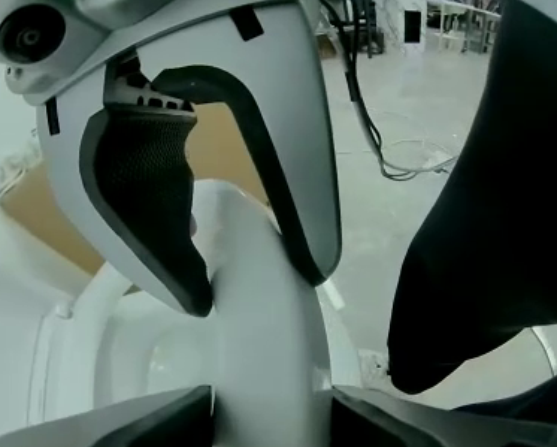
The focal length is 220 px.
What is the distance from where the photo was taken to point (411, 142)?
3.998 feet

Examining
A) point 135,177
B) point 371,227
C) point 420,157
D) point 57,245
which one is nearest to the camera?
point 135,177

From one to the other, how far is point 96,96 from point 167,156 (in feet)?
0.163

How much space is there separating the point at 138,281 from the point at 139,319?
0.321 metres

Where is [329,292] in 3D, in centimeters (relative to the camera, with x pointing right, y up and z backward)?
(17.5, -22.8, -73.4)

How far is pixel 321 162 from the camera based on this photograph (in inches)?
2.79

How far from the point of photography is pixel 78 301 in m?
0.335

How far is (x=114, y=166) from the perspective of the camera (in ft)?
0.259

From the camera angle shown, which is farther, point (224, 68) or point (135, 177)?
point (135, 177)

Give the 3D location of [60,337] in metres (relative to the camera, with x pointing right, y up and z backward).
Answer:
(-0.403, -0.186, -0.273)

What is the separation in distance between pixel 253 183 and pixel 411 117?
1342 mm

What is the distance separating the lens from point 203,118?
0.534 meters

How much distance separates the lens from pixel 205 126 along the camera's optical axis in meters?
0.547

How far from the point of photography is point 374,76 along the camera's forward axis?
201.8 centimetres

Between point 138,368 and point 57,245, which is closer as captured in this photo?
point 138,368

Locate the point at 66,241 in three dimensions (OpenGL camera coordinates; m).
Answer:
(-0.701, -0.022, -0.580)

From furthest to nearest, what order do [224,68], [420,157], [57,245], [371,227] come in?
[420,157]
[371,227]
[57,245]
[224,68]

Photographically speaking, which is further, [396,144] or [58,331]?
[396,144]

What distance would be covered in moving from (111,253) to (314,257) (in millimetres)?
85

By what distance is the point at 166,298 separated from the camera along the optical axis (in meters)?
0.093

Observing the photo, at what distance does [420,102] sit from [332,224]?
6.681 ft

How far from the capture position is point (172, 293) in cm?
9.1

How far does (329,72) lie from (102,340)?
2804 millimetres
